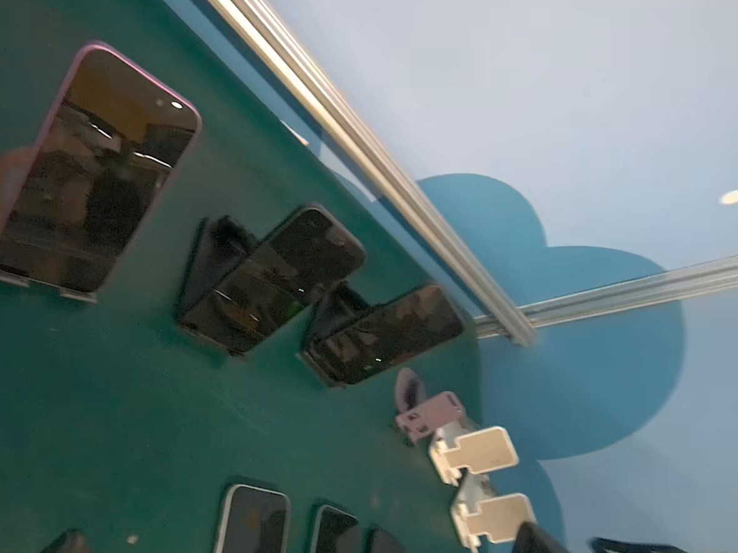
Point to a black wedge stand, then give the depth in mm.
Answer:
(216,257), 373 mm

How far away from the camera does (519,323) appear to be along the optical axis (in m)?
0.83

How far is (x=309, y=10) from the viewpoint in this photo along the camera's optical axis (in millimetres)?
415

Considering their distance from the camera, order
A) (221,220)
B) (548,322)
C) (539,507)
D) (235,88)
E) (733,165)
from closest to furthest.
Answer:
1. (221,220)
2. (235,88)
3. (733,165)
4. (539,507)
5. (548,322)

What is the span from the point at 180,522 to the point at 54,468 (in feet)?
0.34

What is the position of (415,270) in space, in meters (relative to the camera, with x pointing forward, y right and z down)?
(0.728, 0.072, -0.007)

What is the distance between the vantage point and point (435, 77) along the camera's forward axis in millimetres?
476

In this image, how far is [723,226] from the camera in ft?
2.14

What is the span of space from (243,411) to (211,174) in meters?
0.22

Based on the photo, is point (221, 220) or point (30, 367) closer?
point (30, 367)

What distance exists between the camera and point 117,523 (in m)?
0.26

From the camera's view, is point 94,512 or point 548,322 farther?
point 548,322

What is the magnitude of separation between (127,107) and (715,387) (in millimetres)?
825

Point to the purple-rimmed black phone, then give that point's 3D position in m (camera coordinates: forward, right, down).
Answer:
[99, 173], at (0.212, -0.149, -0.053)

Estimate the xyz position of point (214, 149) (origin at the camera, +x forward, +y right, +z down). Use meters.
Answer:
(0.409, -0.159, -0.120)

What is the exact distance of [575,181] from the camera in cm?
59.3

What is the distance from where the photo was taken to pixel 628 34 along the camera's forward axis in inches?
17.42

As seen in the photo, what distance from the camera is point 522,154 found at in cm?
55.9

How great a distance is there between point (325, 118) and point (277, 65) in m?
0.07
